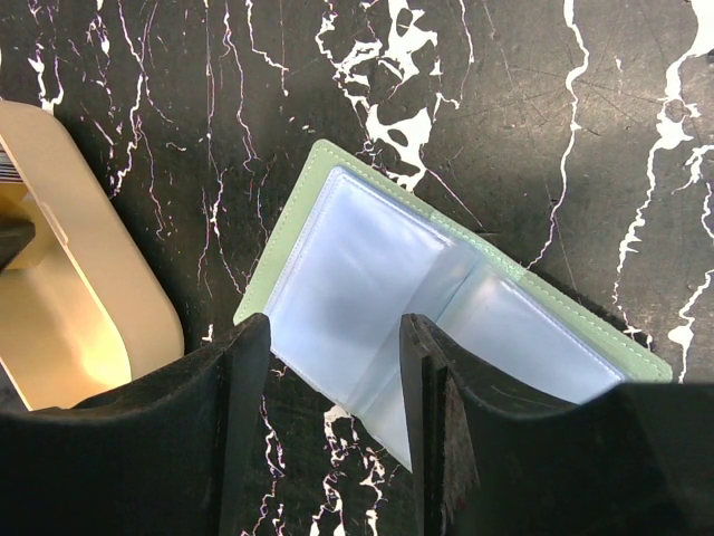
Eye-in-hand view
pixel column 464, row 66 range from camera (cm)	16.2
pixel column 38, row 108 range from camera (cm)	23.8
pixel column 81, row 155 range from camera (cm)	25.0
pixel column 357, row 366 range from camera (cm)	19.8
